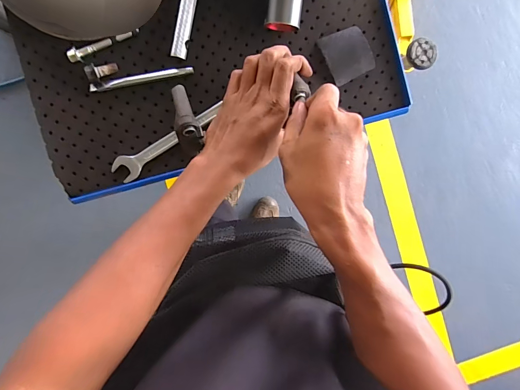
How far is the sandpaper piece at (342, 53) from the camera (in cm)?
45.3
